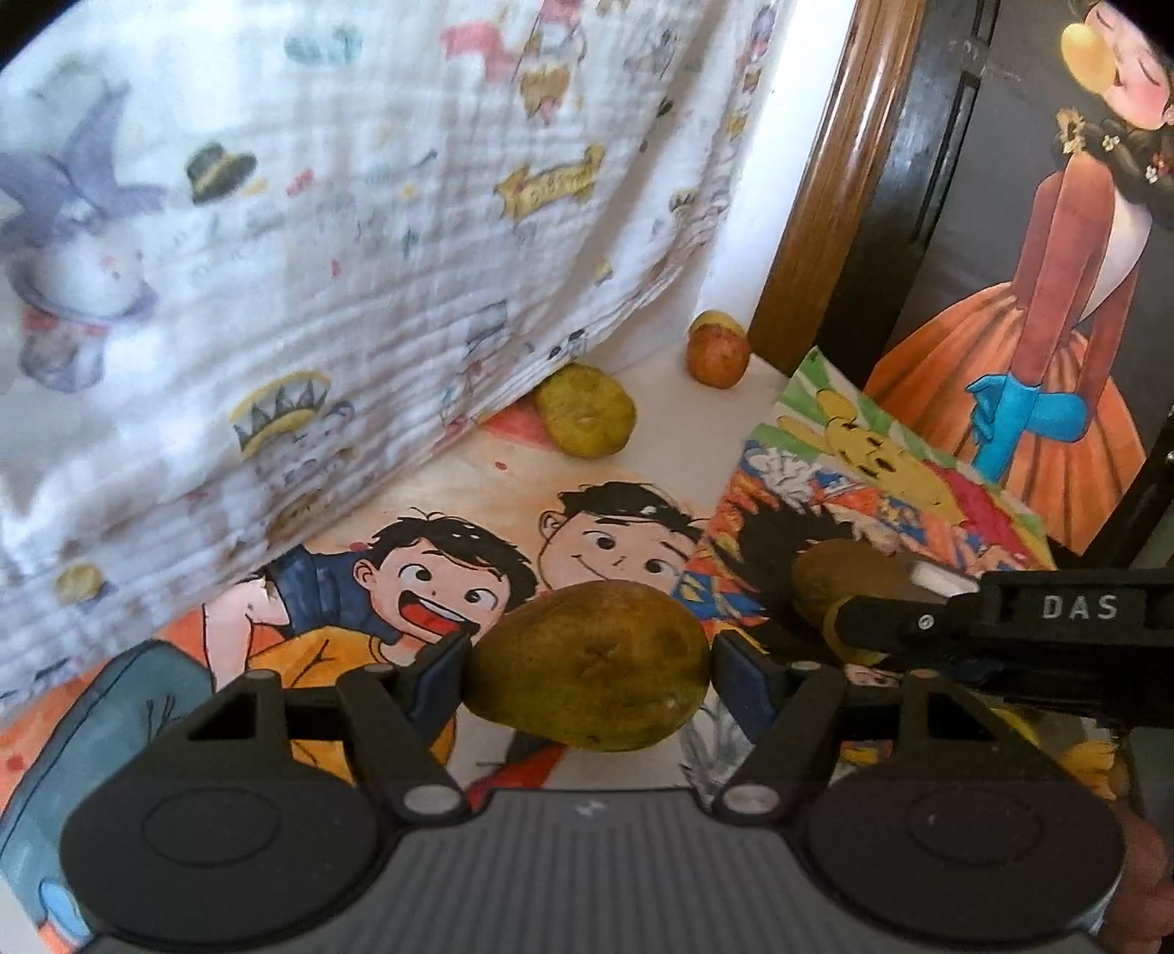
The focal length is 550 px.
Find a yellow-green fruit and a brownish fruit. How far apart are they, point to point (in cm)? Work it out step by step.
Yellow-green fruit: at (601, 664), depth ~ 12.3 cm
Brownish fruit: at (719, 352), depth ~ 49.2 cm
Gap in the image plane ~ 22.0 cm
Depth gap = 49.2 - 12.3 = 36.9 cm
Total distance = sqrt(gap in the image plane**2 + depth gap**2) = sqrt(22.0**2 + 36.9**2) = 43.0 cm
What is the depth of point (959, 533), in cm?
37.3
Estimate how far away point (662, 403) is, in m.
0.45
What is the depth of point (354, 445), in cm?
18.1
